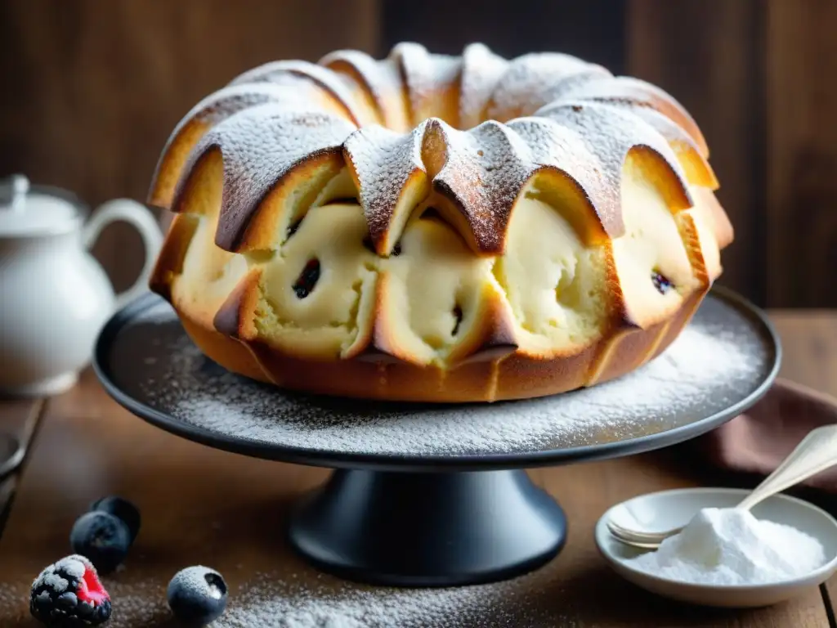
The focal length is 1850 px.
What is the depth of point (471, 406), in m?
0.79
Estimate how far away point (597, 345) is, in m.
0.78
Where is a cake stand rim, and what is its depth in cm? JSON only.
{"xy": [433, 461], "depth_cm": 71.6}
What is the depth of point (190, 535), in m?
0.84
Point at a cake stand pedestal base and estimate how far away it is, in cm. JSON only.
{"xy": [427, 527], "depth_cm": 81.2}
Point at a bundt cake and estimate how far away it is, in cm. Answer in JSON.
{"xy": [438, 223], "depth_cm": 77.3}
